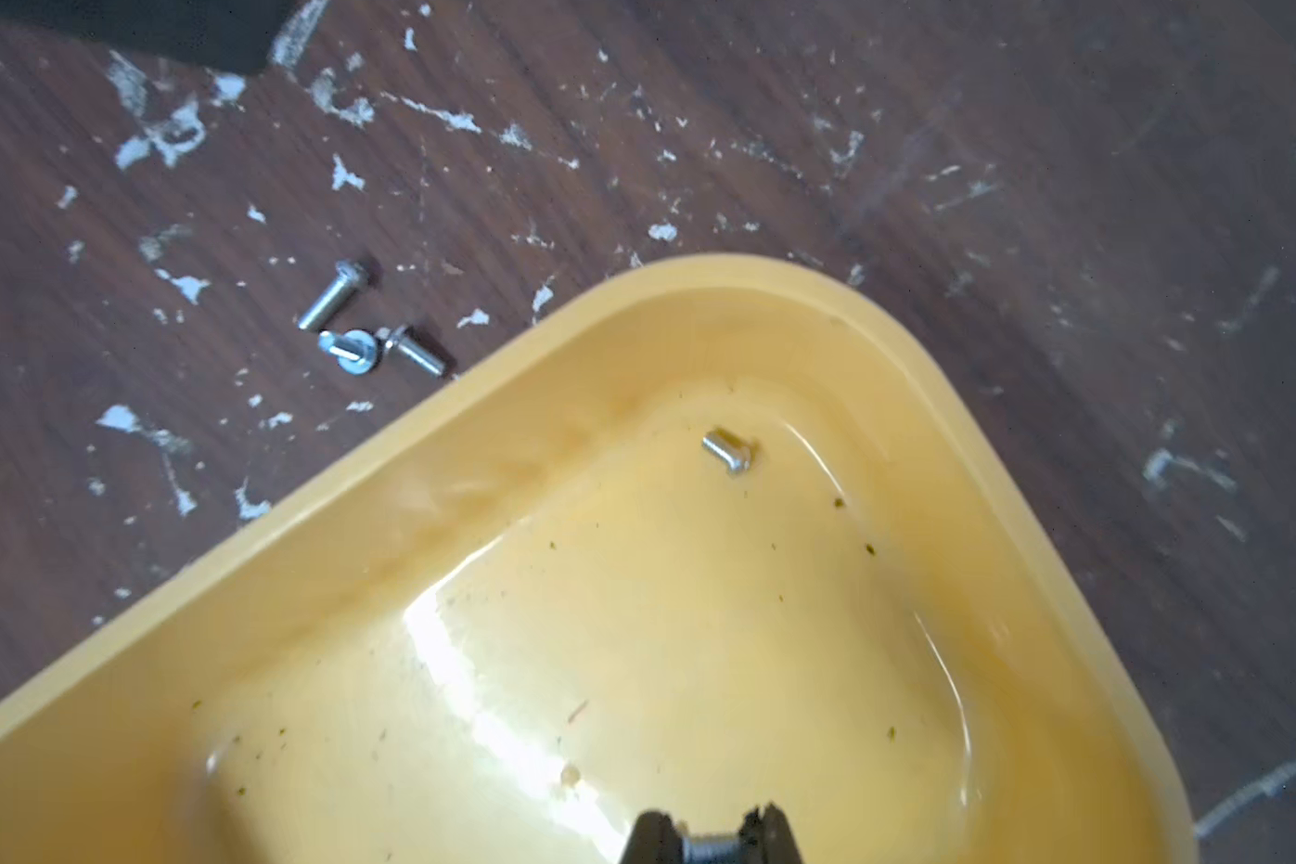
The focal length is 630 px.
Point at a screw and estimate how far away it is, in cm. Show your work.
Pixel: (352, 275)
Opposite edges: (298, 326), (360, 264)
Span in pixels = sqrt((360 - 298)**2 + (326 - 264)**2) = 88 px
Real span ~ 2.5 cm
Distance from the camera = focal length * real span / span in pixels = 630 * 2.5 / 88 = 17.9 cm
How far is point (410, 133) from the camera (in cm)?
18.2
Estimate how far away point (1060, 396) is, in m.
0.173
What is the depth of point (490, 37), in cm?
18.0
